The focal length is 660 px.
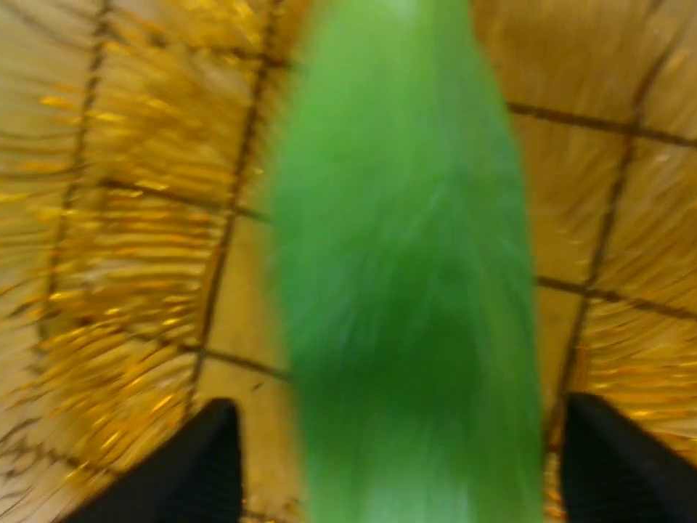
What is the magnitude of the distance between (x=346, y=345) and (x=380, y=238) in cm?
3.0

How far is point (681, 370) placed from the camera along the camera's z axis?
0.158 metres

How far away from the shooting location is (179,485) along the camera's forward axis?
0.088 metres

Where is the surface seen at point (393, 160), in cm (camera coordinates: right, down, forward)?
(1.1, -2.6, 16.8)

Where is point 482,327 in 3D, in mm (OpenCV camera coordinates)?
(35, 17, 168)

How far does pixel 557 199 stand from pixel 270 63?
0.082 m

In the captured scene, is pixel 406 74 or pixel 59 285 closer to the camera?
pixel 406 74

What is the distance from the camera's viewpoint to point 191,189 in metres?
0.182

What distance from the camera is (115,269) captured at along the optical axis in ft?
0.613

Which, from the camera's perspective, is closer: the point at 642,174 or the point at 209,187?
the point at 642,174

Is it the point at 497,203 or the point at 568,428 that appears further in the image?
the point at 497,203

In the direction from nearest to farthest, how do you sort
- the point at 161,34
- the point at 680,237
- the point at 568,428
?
the point at 568,428 < the point at 680,237 < the point at 161,34

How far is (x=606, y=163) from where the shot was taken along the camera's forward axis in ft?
0.526

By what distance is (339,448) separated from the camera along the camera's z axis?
6.94 inches

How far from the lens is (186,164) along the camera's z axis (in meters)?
0.182

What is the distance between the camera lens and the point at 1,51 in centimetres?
17.7

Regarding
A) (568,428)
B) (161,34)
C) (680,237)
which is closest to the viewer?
(568,428)

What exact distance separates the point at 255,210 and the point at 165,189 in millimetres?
26

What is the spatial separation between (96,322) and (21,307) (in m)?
0.021

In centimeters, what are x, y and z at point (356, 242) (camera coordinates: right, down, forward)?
(0.2, -0.5, 17.3)

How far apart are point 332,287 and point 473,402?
4.8cm

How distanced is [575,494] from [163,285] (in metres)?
0.122

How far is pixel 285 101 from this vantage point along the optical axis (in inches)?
6.88
